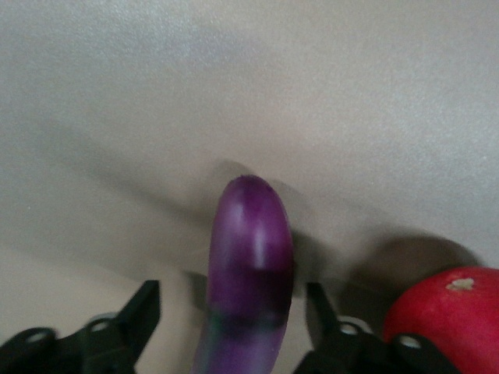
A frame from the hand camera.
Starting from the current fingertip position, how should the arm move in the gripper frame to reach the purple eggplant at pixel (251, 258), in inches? right: 0.4, up: 1.5 and back: 1.5
